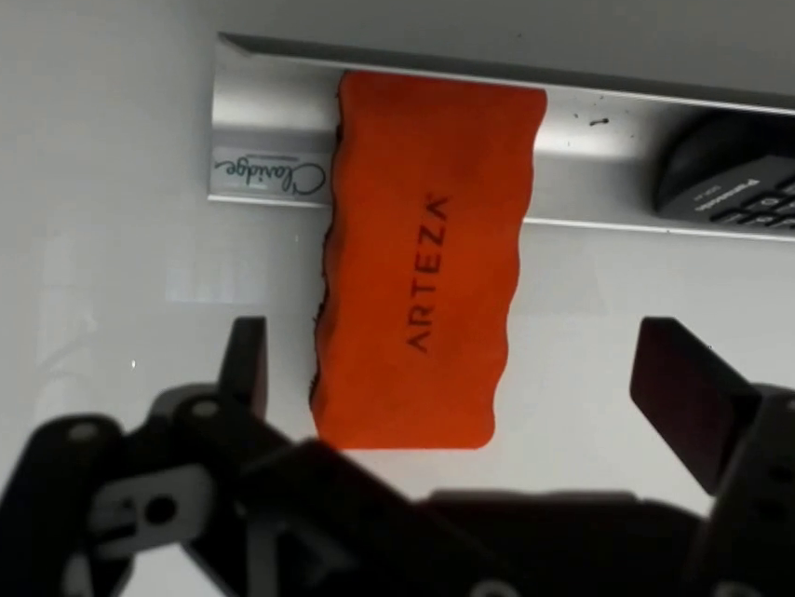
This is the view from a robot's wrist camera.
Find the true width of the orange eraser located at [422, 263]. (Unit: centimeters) 5.5 centimeters.
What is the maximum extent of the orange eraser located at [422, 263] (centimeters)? 10.6 centimeters.
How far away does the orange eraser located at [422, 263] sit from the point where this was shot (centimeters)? 18.9 centimeters.
